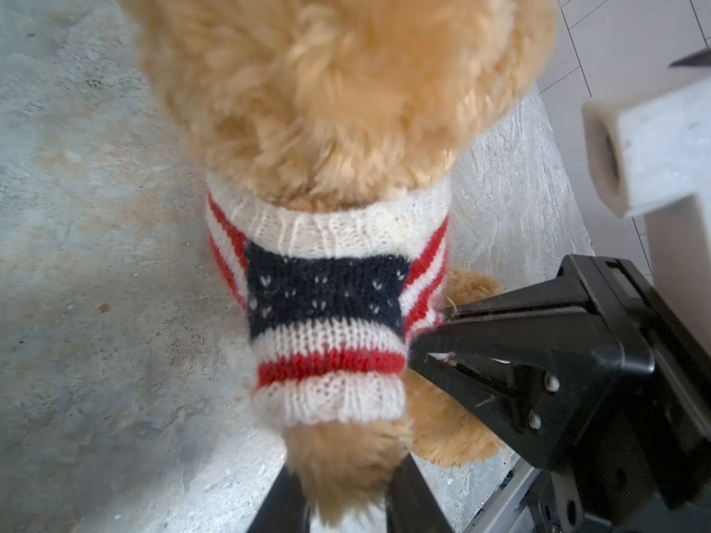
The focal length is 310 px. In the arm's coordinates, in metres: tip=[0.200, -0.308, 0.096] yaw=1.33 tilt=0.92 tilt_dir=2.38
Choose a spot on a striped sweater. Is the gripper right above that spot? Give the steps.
Striped sweater: at (333, 280)
Going straight down, the gripper lands at: (252, 420)
Error right in the image ≈ -0.021 m (measured parallel to the ground, though from here the point appears right of the landing spot)
Error up in the image ≈ 0.041 m
Image right, in the arm's axes = (cos(yaw), sin(yaw)) = (cos(1.33), sin(1.33)) = (0.238, 0.971)
Image up, in the arm's axes = (-sin(yaw), cos(yaw)) = (-0.971, 0.238)
Move = error right × image right + error up × image up = -0.021 × (0.238, 0.971) + 0.041 × (-0.971, 0.238) = (-0.045, -0.011) m
Target = tip + move = (0.200, -0.308) + (-0.045, -0.011) = (0.155, -0.319) m
Distance to move = √((-0.045)² + (-0.011)²) = 0.046 m
Lined up (within 0.02 m)? 0.046 ≥ 0.02, so no
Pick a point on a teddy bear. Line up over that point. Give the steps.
Teddy bear: at (327, 87)
Going straight down, the gripper lands at: (252, 420)
Error right in the image ≈ -0.036 m (measured parallel to the ground, though from here the point appears right of the landing spot)
Error up in the image ≈ 0.066 m
Image right, in the arm's axes = (cos(yaw), sin(yaw)) = (cos(1.33), sin(1.33)) = (0.238, 0.971)
Image up, in the arm's axes = (-sin(yaw), cos(yaw)) = (-0.971, 0.238)
Move = error right × image right + error up × image up = -0.036 × (0.238, 0.971) + 0.066 × (-0.971, 0.238) = (-0.073, -0.019) m
Target = tip + move = (0.200, -0.308) + (-0.073, -0.019) = (0.127, -0.327) m
Distance to move = √((-0.073)² + (-0.019)²) = 0.075 m
Lined up before moving (within 0.02 m)? 0.075 ≥ 0.02, so no
